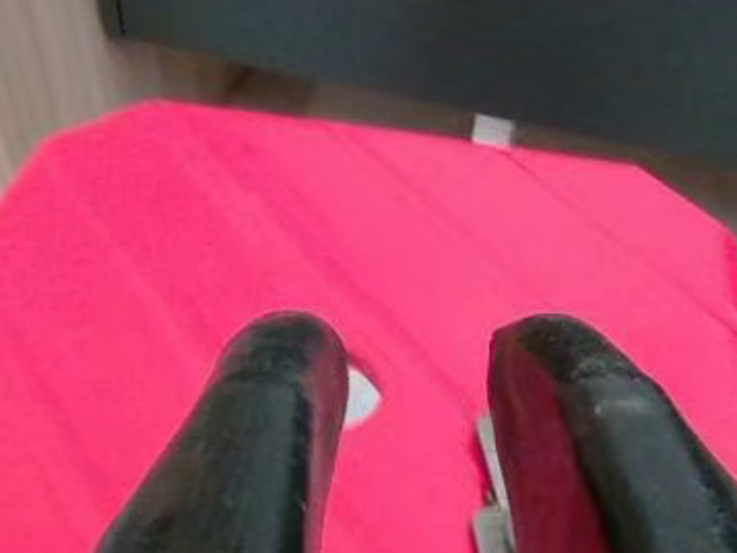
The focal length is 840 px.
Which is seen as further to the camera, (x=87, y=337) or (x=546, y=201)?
(x=546, y=201)

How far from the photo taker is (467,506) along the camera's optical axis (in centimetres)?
20.8

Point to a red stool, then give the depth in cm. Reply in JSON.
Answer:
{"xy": [11, 393], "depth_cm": 22.7}

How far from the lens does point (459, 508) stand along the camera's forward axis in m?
0.21

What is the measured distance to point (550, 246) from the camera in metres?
0.28

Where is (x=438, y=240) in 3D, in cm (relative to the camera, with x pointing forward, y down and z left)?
(28.3, -1.2, -2.3)

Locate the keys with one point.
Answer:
[494, 529]

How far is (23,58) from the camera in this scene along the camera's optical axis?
2.236 ft

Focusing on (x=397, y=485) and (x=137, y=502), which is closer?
(x=137, y=502)

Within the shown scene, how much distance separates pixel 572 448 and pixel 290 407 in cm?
2.4

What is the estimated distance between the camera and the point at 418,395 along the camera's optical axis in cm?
23.4

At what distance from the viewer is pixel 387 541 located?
0.20 m

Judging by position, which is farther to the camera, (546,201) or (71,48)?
(71,48)

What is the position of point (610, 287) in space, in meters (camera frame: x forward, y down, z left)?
(0.270, 0.004, -0.078)

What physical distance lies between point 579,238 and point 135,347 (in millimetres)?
151

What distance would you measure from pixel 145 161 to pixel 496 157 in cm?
13.1

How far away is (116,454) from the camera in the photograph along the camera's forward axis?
215mm

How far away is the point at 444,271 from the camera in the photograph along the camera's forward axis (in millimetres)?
272
